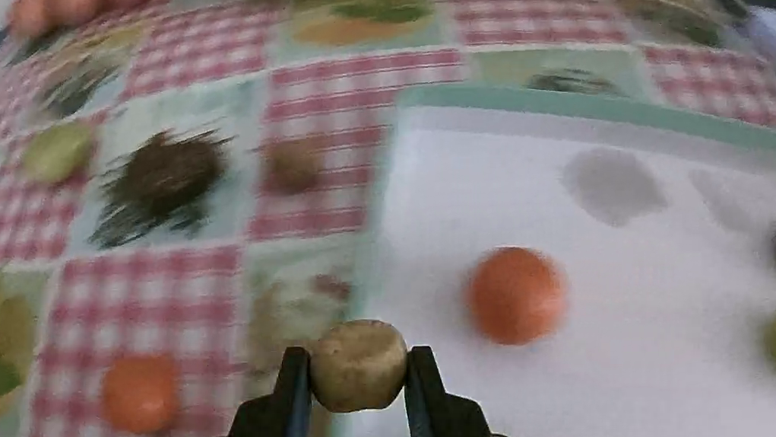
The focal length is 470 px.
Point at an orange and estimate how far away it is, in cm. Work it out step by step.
Pixel: (517, 290)
Edges: (516, 247), (516, 344)
Size in the image = 344 - 247 = 97 px
Real size: about 3.6 cm
Depth = focal length * real size / size in the image = 470 * 3.6 / 97 = 17.4 cm
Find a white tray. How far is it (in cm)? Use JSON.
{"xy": [657, 376], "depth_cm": 16.4}
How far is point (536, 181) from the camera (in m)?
0.221
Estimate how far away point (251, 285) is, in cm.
21.9
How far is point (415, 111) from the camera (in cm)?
23.5
